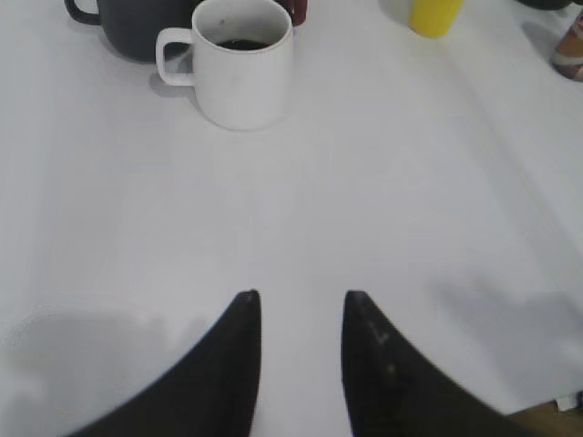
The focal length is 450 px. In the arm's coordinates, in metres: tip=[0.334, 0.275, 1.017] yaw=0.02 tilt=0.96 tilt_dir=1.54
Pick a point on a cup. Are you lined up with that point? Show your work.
Cup: at (241, 63)
Going straight down, the gripper lands at: (273, 425)
Error right in the picture ≈ -0.036 m
Error up in the picture ≈ 0.247 m
Picture right, in the arm's axes = (cos(yaw), sin(yaw)) = (cos(0.02), sin(0.02)) = (1.000, 0.020)
Picture up, in the arm's axes = (-sin(yaw), cos(yaw)) = (-0.020, 1.000)
Move = error right × picture right + error up × picture up = -0.036 × (1.000, 0.020) + 0.247 × (-0.020, 1.000) = (-0.041, 0.246) m
Target = tip + move = (0.334, 0.275) + (-0.041, 0.246) = (0.293, 0.521) m
Distance to move = √((-0.041)² + 0.246²) = 0.249 m
Lined up (within 0.02 m)? 0.249 ≥ 0.02, so no
